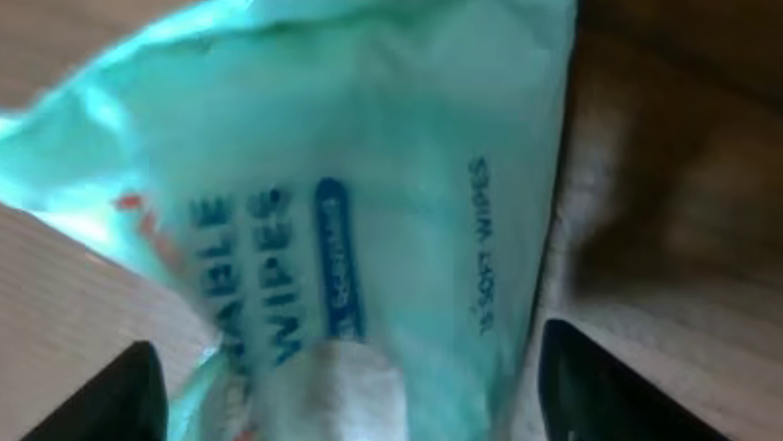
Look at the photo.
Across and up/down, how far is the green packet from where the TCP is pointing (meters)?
Left 0.005 meters and up 0.036 meters
